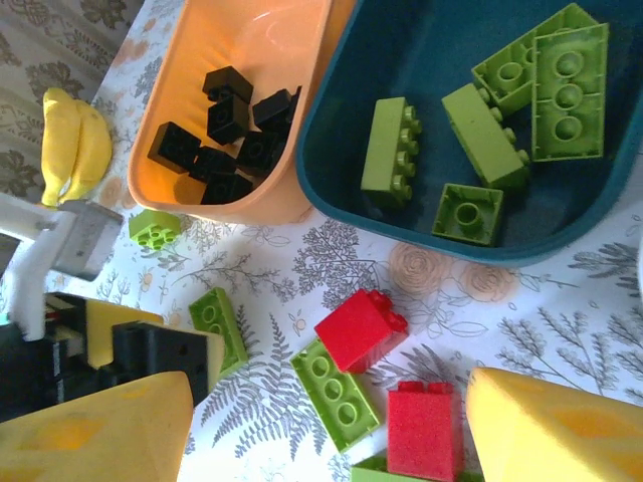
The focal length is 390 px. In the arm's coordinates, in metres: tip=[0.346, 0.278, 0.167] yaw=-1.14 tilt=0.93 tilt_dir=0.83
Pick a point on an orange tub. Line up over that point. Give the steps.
Orange tub: pixel (279, 42)
Going straight down, the gripper lands at: (441, 394)
Offset right in the image ≈ -0.113 m
Offset up in the image ≈ 0.310 m
Image right, in the arm's axes = (cos(yaw), sin(yaw)) = (cos(-1.14), sin(-1.14)) = (0.418, -0.909)
Image up, in the arm's axes = (-sin(yaw), cos(yaw)) = (0.909, 0.418)
Move = offset right × image right + offset up × image up = -0.113 × (0.418, -0.909) + 0.310 × (0.909, 0.418) = (0.235, 0.232) m
Target = tip + move = (0.346, 0.278) + (0.235, 0.232) = (0.581, 0.510) m
Distance to move = √(0.235² + 0.232²) = 0.330 m
Lined up before the move (within 0.02 m)? 0.330 ≥ 0.02, so no
